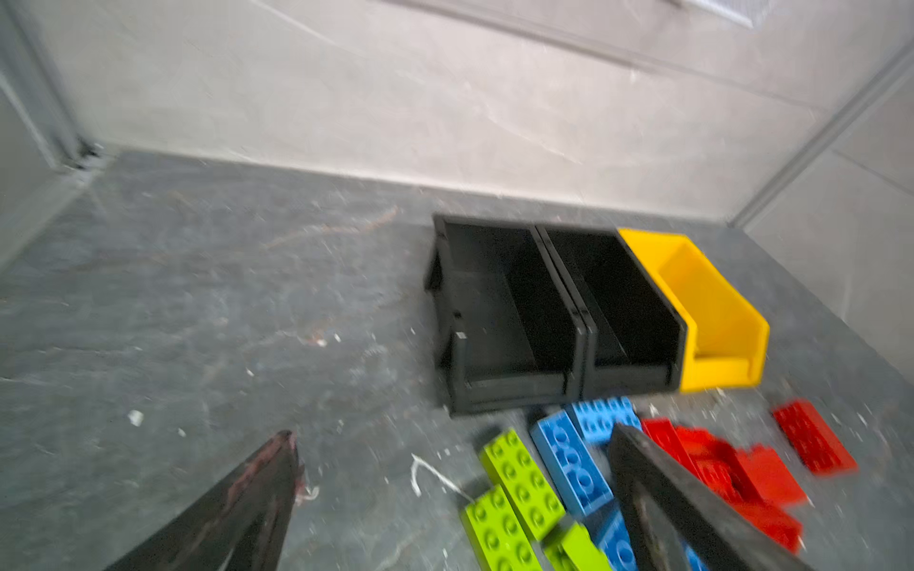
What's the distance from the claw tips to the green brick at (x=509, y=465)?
The green brick at (x=509, y=465) is 18.5 cm away.
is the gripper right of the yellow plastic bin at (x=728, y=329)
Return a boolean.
false
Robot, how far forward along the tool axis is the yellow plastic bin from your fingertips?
Looks like 24.9 cm.
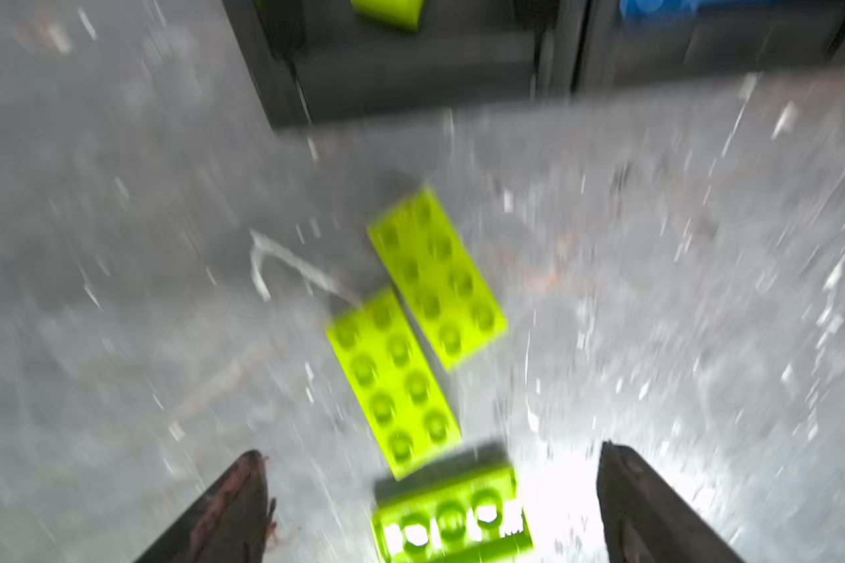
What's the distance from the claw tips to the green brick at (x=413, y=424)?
The green brick at (x=413, y=424) is 9.2 cm away.
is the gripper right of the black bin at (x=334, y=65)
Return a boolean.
true
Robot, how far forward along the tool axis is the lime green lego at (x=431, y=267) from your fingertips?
Looks like 9.9 cm.
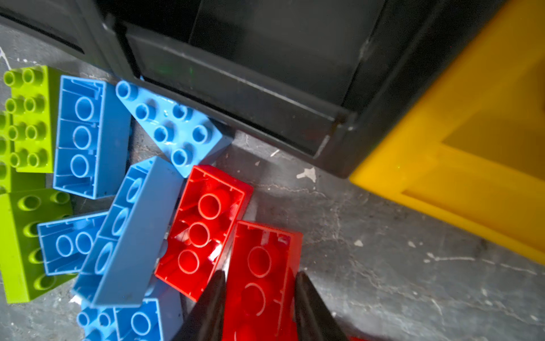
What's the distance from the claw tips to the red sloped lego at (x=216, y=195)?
The red sloped lego at (x=216, y=195) is 4.4 cm away.
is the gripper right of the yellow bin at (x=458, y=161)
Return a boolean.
false
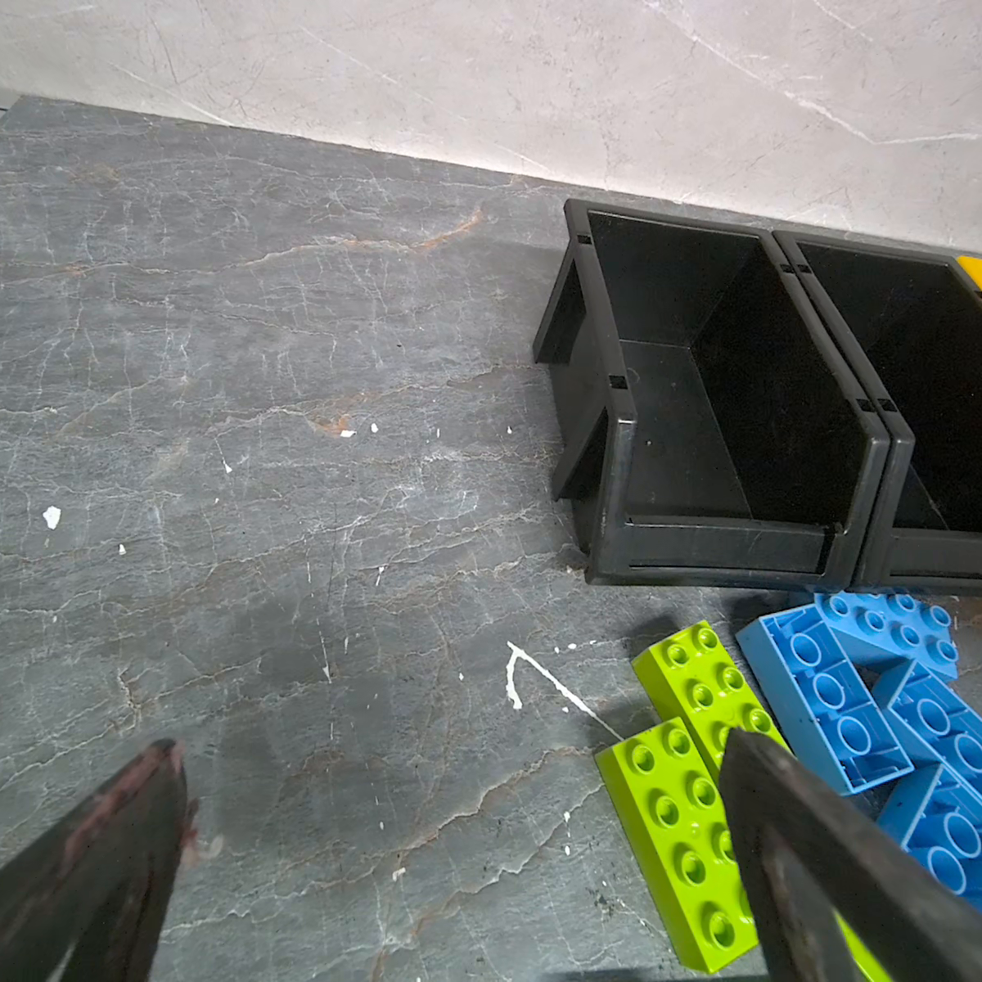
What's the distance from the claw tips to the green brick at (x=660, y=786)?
The green brick at (x=660, y=786) is 13.6 cm away.
